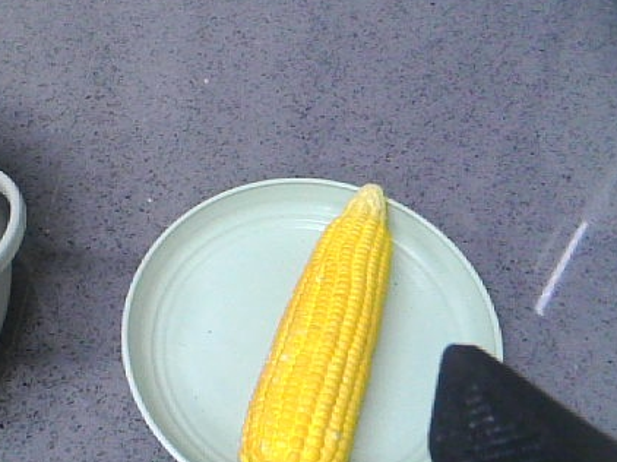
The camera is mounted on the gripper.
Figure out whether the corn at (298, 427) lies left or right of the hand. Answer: right
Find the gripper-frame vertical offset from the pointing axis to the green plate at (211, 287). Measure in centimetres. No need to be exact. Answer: 12 cm down
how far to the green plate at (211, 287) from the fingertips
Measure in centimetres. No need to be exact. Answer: 30 cm
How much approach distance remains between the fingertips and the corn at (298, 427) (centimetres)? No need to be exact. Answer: 17 cm
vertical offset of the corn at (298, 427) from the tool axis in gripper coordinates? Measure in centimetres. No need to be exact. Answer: 14 cm down
